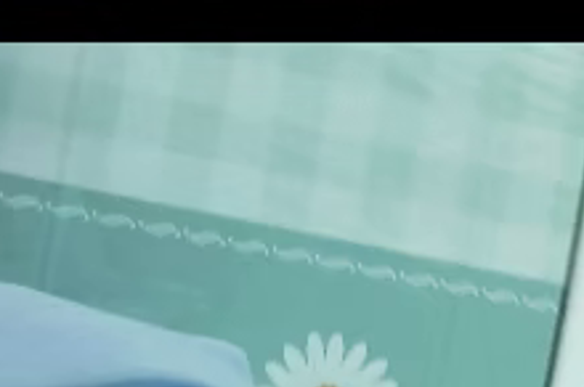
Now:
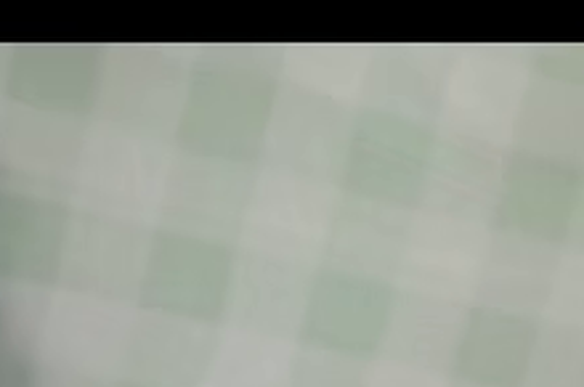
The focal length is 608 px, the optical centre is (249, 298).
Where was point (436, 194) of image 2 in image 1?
out of view
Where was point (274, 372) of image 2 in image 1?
[263, 90]
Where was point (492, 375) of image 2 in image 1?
[404, 88]
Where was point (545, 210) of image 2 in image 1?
out of view
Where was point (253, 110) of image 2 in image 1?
out of view
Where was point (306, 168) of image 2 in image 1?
out of view
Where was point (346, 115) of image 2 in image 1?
out of view
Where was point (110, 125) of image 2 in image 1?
out of view
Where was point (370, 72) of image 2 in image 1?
out of view
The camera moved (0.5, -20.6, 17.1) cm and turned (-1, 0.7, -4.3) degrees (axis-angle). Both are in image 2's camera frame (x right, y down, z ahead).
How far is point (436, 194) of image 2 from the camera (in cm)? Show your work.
Same point in image 1: out of view, so can't triangulate
Depth ~ 29.4 cm
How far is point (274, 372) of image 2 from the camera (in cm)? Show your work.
Same point in image 1: (263, 90)
Lens distortion: small
Without the rotation = (263, 90) rotated by (1, -0.7, 4.3) degrees = (272, 80)
Shift in y = 80 - 372 = -292 px
Pixels from centre = 80 - 298 = -218 px
Depth = (focal length * move down - pixels from centre * move ahead) / shift = (608 * (-20.6) - (-218) * 17.1) / (-292) = (-12524.8 - (-3727.8)) / (-292) = -8797 / (-292) = 30.1 cm
